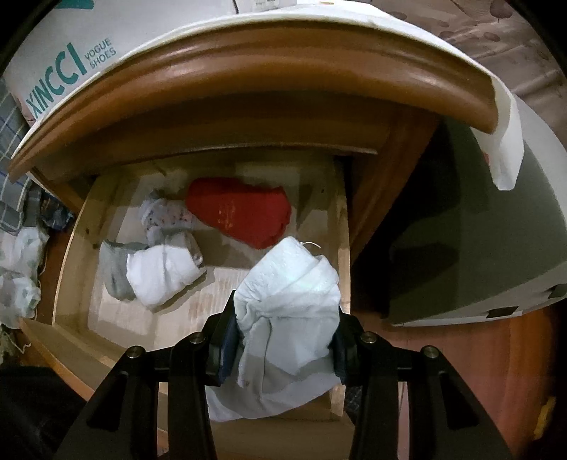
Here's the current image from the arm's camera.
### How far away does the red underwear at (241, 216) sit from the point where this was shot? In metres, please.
About 0.230 m

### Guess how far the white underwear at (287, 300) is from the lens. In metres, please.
About 0.090 m

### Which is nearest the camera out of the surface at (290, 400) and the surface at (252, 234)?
The surface at (290, 400)

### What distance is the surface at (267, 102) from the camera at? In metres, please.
About 0.098 m

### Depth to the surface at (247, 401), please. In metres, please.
About 0.083 m

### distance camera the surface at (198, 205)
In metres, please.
About 0.246 m

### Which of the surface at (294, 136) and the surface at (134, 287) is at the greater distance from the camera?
The surface at (134, 287)

